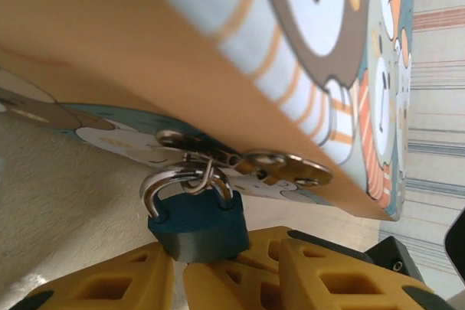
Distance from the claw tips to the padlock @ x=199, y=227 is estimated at 21 mm.
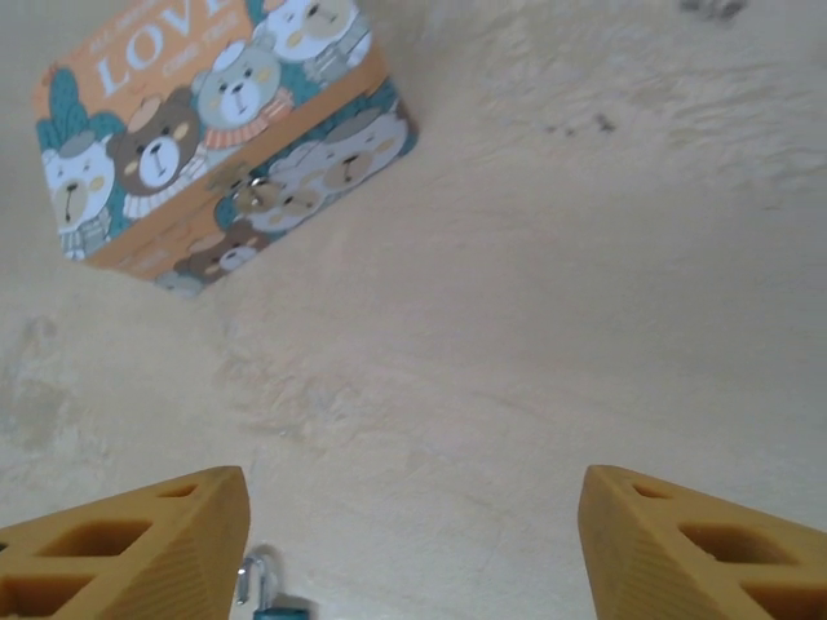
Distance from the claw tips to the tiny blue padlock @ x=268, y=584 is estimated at 191 mm.
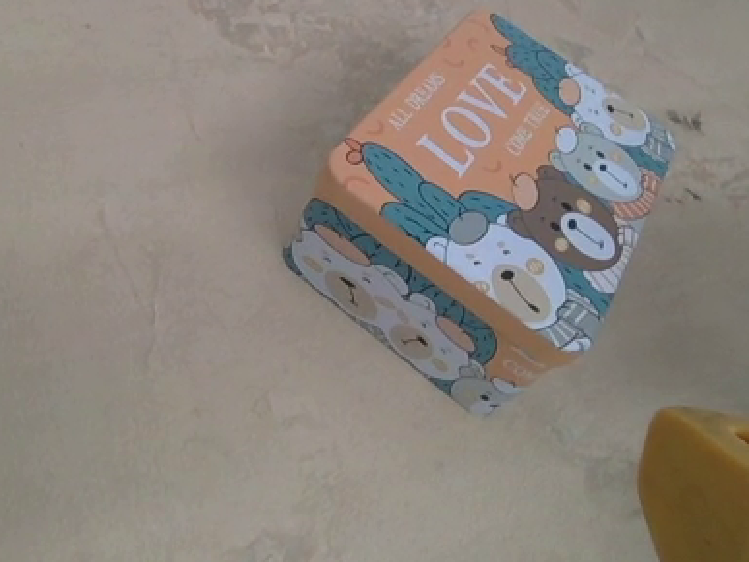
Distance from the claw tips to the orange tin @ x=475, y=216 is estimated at 239 mm.
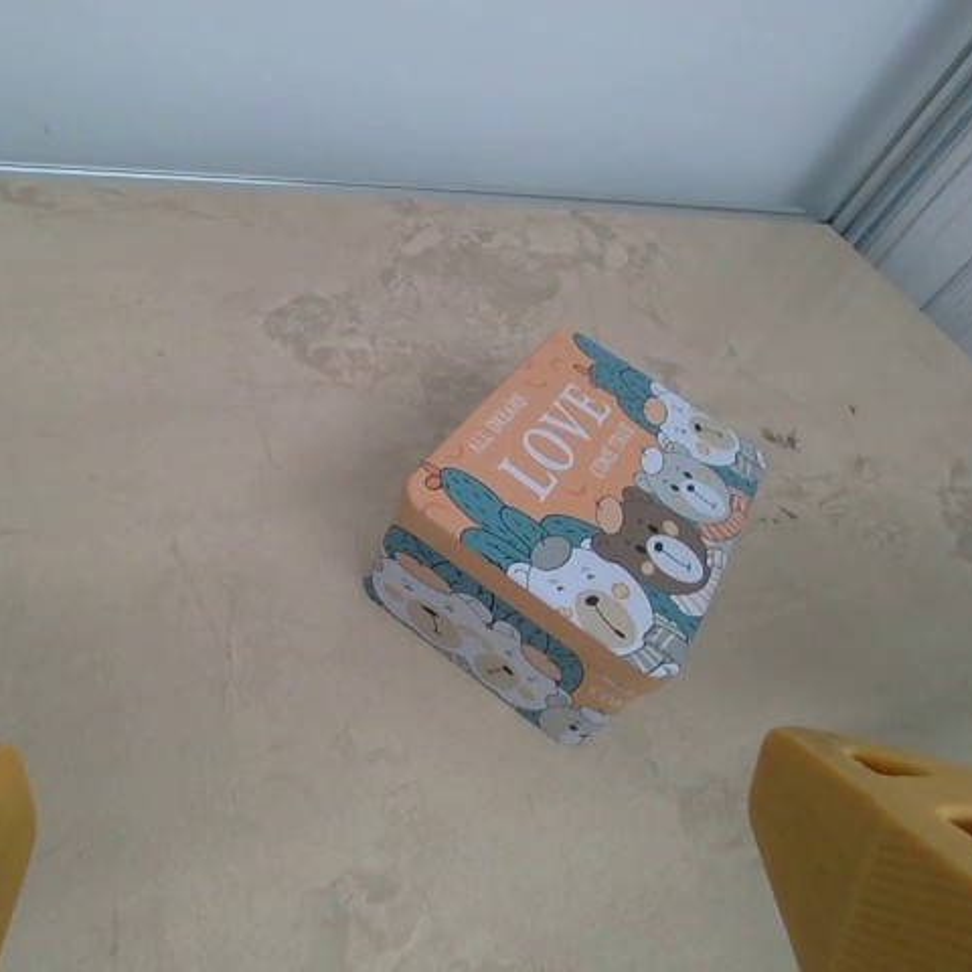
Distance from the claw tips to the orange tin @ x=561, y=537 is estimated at 246 mm.
